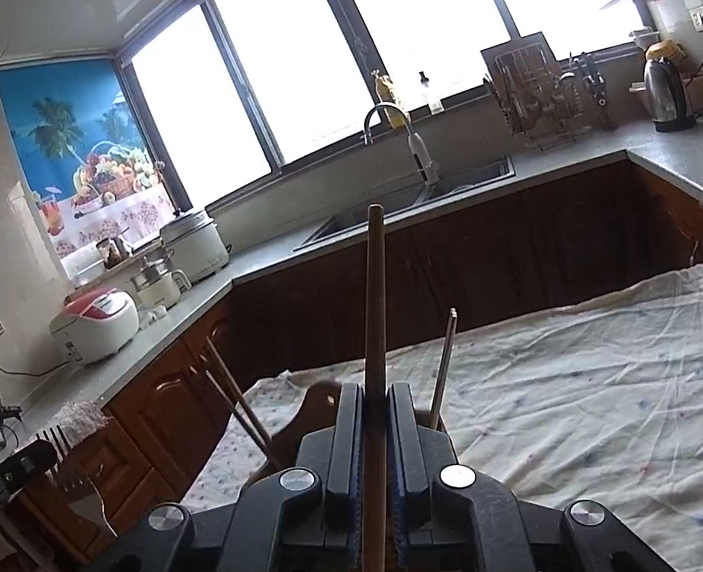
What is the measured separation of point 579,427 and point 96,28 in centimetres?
262.5

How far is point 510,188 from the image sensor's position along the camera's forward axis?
1.15m

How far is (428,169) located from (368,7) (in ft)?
2.90

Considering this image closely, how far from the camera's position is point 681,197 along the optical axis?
684mm

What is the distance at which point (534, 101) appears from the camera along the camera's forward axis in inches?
52.40

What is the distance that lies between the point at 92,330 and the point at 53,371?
336 millimetres

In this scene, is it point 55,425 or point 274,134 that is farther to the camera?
point 274,134

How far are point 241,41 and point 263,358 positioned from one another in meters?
1.61

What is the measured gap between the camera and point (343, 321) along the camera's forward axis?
151.4 cm

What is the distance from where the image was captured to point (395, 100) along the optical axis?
167.8cm

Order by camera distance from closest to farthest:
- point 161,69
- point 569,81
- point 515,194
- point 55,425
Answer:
point 55,425 → point 515,194 → point 569,81 → point 161,69

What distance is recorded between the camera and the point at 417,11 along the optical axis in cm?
163.6

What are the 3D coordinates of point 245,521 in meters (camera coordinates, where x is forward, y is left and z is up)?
(0.064, 0.018, -0.040)

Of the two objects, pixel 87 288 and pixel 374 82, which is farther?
pixel 374 82

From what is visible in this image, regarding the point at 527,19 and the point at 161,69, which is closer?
the point at 527,19

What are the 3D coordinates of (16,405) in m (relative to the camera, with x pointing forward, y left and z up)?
(1.128, 1.197, -0.420)

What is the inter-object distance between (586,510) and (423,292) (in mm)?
1339

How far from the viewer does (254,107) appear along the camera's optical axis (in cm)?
205.4

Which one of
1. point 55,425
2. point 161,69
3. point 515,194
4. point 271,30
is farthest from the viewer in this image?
point 161,69

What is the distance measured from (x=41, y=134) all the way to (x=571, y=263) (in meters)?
2.30

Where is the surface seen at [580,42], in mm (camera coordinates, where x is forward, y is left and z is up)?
(1445, -987, 1064)

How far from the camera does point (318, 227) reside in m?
1.75

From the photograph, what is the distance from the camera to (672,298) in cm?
43.4
